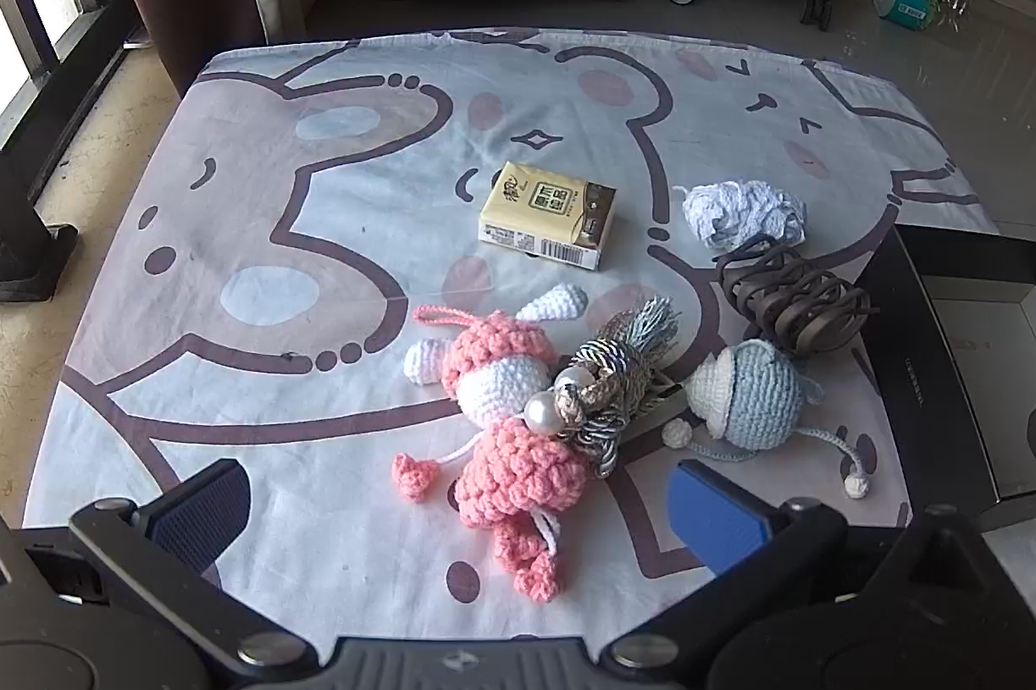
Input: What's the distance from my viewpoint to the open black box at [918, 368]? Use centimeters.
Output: about 27.8 cm
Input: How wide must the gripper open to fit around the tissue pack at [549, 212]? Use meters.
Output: about 0.075 m
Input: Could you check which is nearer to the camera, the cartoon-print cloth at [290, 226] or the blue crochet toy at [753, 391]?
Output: the blue crochet toy
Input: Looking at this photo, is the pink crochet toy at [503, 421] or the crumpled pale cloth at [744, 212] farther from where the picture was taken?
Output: the crumpled pale cloth
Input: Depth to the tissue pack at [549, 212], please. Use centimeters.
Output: about 36.6 cm
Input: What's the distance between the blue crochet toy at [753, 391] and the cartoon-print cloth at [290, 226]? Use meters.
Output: about 0.299 m
